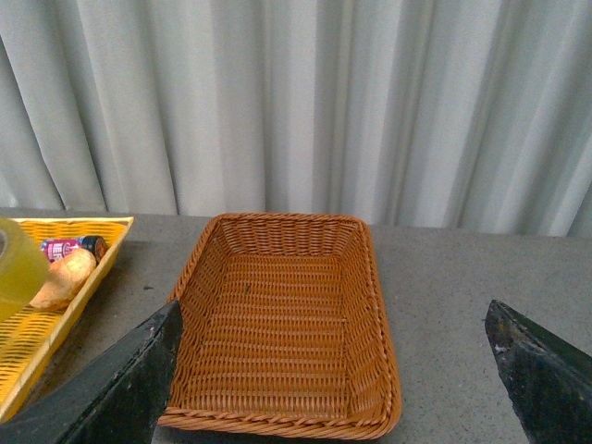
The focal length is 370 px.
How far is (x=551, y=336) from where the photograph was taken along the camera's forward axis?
82 millimetres

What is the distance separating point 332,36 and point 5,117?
0.568 m

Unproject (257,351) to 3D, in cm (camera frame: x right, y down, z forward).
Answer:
(-4.4, 14.3, 41.9)

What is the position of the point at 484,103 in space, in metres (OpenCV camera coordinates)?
(0.305, -0.201, 0.594)

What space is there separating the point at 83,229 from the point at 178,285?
250 mm

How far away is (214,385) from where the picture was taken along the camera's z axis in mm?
378

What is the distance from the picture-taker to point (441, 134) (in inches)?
24.43

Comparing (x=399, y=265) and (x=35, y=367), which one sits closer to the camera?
(x=35, y=367)

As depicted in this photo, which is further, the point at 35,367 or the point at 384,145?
the point at 384,145

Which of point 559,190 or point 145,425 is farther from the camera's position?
point 559,190

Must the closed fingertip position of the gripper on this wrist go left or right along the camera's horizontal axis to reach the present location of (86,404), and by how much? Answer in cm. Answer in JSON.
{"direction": "left", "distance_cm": 4.4}

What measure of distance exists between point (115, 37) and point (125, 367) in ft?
1.999

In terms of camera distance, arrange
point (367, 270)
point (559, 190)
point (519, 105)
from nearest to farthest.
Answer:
1. point (367, 270)
2. point (519, 105)
3. point (559, 190)

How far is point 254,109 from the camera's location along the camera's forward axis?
2.011ft

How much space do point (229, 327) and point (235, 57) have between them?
0.399m

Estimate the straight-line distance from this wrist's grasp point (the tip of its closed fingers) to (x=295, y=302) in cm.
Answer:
39.9

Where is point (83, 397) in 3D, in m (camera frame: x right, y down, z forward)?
(-0.038, 0.030, 0.064)

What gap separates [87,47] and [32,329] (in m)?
0.412

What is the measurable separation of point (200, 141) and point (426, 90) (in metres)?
0.394

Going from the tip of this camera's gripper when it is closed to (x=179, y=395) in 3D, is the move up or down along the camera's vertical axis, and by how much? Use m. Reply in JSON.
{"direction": "down", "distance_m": 0.144}

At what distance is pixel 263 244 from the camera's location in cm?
59.1

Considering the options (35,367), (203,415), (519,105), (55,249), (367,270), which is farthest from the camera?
(519,105)

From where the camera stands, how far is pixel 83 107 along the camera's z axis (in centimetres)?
64.2

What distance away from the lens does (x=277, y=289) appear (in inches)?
20.29

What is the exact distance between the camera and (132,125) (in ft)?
2.022

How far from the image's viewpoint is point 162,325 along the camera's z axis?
85 mm

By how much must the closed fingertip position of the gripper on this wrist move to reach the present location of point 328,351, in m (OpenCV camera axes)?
(0.029, 0.121, 0.322)
